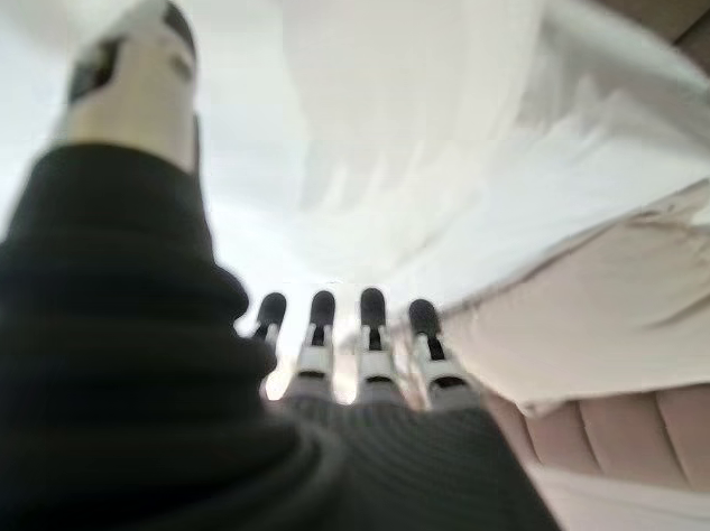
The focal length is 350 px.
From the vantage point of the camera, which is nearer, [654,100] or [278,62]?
[278,62]

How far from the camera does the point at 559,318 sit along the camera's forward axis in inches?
24.97

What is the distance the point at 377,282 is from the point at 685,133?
43.6 cm

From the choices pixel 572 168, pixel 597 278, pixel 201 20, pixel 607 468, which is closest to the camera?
pixel 201 20

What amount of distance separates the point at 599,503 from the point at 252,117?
4.269 feet

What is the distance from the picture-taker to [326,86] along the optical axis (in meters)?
0.281

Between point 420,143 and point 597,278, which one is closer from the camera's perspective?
point 420,143

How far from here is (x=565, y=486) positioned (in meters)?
1.136

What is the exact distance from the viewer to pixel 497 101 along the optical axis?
12.98 inches

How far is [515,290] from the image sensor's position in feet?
2.160

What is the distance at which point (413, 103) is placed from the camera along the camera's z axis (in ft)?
1.001

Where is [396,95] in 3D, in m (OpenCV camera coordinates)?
(0.035, -0.147, 0.300)

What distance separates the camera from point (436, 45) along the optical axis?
315mm

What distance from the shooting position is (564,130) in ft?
1.158

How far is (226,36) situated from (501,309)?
2.094ft

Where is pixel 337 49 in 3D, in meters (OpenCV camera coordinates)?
(-0.015, -0.182, 0.288)

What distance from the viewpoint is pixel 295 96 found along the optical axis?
272 millimetres

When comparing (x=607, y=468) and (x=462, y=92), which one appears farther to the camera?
(x=607, y=468)

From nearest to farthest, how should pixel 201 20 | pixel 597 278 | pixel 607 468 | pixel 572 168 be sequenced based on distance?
pixel 201 20
pixel 572 168
pixel 597 278
pixel 607 468

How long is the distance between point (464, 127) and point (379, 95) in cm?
8.4

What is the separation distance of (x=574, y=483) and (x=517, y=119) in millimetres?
1178

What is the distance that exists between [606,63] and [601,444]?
857mm

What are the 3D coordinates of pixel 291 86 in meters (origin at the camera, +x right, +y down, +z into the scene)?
(-0.051, -0.143, 0.271)
